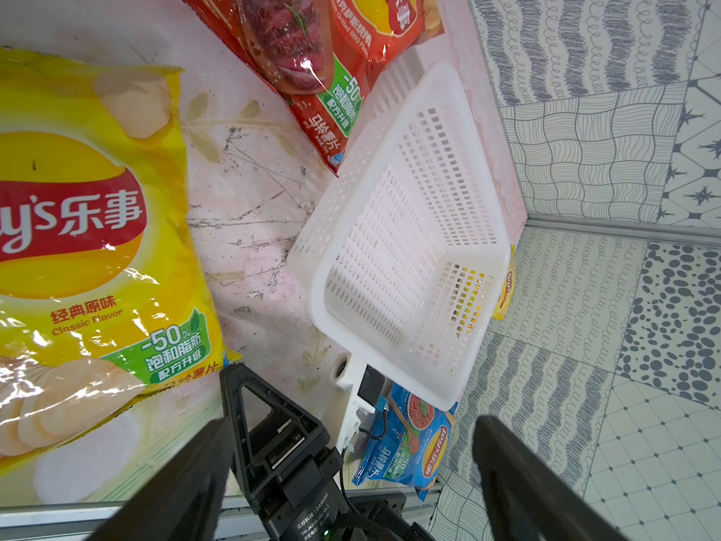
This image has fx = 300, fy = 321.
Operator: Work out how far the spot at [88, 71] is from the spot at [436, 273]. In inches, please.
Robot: The real-world distance between the spot at [88, 71] and the spot at [436, 273] is approximately 18.8 inches.
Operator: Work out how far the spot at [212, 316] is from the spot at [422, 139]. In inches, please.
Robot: The real-world distance between the spot at [212, 316] and the spot at [422, 139] is approximately 11.6 inches.
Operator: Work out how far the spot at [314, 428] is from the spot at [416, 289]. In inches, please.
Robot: The real-world distance between the spot at [314, 428] and the spot at [416, 289] is approximately 12.1 inches.
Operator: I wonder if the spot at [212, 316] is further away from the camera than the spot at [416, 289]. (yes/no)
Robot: No.
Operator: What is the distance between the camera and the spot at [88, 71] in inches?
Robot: The spot at [88, 71] has a depth from the camera of 6.3 inches.
